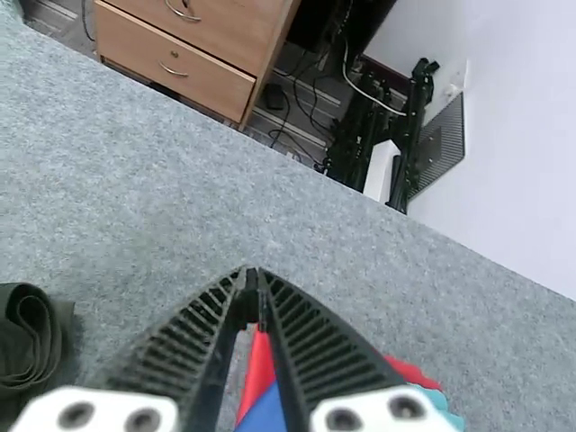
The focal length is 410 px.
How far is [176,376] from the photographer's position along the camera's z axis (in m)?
0.084

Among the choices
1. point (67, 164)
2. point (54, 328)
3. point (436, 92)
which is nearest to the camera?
point (54, 328)

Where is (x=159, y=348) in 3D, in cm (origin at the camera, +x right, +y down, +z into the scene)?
(-2.7, 3.1, 9.1)

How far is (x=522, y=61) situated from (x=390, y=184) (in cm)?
44.2

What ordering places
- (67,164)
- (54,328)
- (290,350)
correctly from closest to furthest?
(290,350), (54,328), (67,164)

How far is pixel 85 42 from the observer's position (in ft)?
4.492

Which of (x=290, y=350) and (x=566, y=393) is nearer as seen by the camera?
(x=290, y=350)

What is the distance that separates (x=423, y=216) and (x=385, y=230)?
2.404 ft

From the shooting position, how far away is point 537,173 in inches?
30.49

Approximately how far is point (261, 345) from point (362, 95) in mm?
1370

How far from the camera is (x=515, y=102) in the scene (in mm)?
957

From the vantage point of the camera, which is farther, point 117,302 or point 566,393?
point 566,393

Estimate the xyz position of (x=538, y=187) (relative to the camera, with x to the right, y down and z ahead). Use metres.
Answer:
(0.470, -0.043, 0.754)

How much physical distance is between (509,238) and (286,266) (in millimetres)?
566

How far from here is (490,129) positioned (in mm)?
1008

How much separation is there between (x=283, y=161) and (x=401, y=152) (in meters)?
0.926

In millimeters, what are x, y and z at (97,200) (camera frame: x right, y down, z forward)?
(-163, -9, 362)

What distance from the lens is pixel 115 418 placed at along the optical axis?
7.0 centimetres

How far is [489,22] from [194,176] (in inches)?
50.90

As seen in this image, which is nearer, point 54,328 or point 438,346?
point 54,328

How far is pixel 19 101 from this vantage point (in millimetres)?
380

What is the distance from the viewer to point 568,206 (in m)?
0.669

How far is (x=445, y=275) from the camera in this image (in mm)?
439
